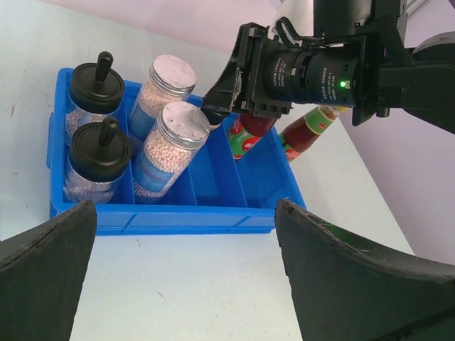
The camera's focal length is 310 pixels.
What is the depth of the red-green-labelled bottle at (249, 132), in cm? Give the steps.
Physical size ~ 5.0 cm
Edges: (236, 119), (257, 141)
Apparent size = sqrt((257 - 236)**2 + (141 - 119)**2) = 30 px
Distance from the camera = focal length * physical size / apparent size = 310 * 5.0 / 30 = 51.7 cm
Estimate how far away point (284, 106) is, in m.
0.376
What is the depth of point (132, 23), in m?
0.636
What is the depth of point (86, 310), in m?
0.332
